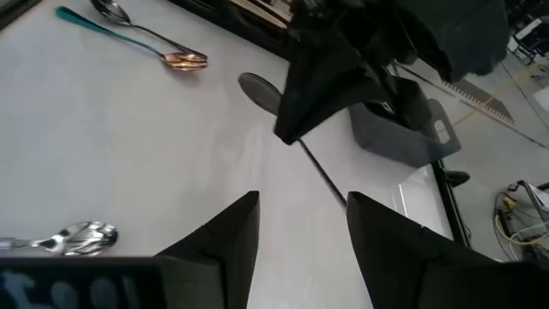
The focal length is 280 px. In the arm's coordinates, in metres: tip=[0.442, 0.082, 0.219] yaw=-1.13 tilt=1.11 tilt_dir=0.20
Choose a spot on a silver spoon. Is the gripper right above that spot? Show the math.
Silver spoon: at (88, 237)
Where the gripper would land: (188, 307)
Error right in the image ≈ -0.098 m
Error up in the image ≈ 0.040 m
Image right, in the arm's axes = (cos(yaw), sin(yaw)) = (cos(-1.13), sin(-1.13)) = (0.427, -0.904)
Image up, in the arm's axes = (-sin(yaw), cos(yaw)) = (0.904, 0.427)
Move = error right · image right + error up · image up = -0.098 · (0.427, -0.904) + 0.040 · (0.904, 0.427) = (-0.006, 0.106) m
New position = tip + move = (0.442, 0.082) + (-0.006, 0.106) = (0.436, 0.188) m
Distance to move = √((-0.006)² + 0.106²) = 0.106 m
Lined up (within 0.02 m)? 0.106 ≥ 0.02, so no
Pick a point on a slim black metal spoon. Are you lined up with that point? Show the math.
Slim black metal spoon: at (262, 93)
Where the gripper would land: (188, 307)
Error right in the image ≈ 0.050 m
Error up in the image ≈ 0.329 m
Image right, in the arm's axes = (cos(yaw), sin(yaw)) = (cos(-1.13), sin(-1.13)) = (0.427, -0.904)
Image up, in the arm's axes = (-sin(yaw), cos(yaw)) = (0.904, 0.427)
Move = error right · image right + error up · image up = 0.050 · (0.427, -0.904) + 0.329 · (0.904, 0.427) = (0.319, 0.095) m
New position = tip + move = (0.442, 0.082) + (0.319, 0.095) = (0.761, 0.177) m
Distance to move = √(0.319² + 0.095²) = 0.333 m
Lined up (within 0.02 m)? 0.333 ≥ 0.02, so no
